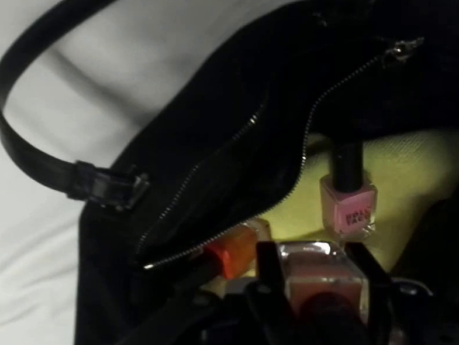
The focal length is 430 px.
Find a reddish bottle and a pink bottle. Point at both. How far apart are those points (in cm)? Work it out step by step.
Reddish bottle: pixel (323, 280), depth ≈ 13.7 cm
Pink bottle: pixel (348, 211), depth ≈ 26.2 cm
Difference in the image plane ≈ 4.7 cm
Depth difference = 26.2 - 13.7 = 12.5 cm
Straight-line distance = √(difference in the image plane² + depth difference²) = √(4.7² + 12.5²) = 13.4 cm
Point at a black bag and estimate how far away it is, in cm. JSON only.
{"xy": [203, 156], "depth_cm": 22.3}
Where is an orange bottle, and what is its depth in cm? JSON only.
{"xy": [237, 252], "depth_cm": 27.7}
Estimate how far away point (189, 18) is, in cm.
25.8
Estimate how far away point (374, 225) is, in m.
0.278
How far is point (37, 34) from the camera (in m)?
0.239
